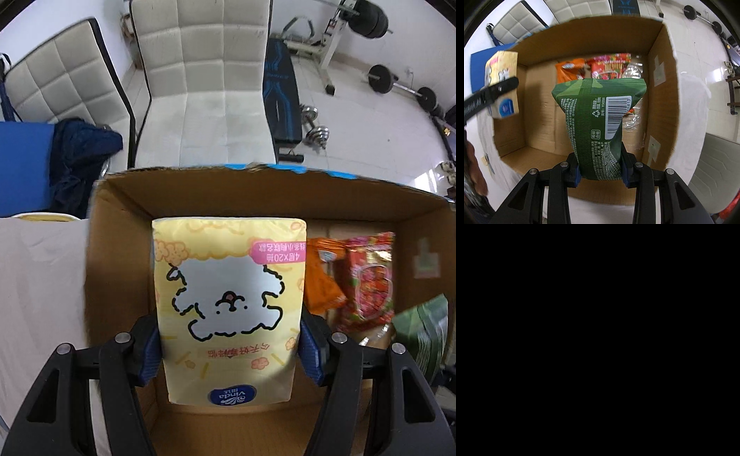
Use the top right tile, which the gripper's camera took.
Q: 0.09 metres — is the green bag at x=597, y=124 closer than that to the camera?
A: Yes
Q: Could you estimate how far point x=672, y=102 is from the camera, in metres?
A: Approx. 0.094 metres
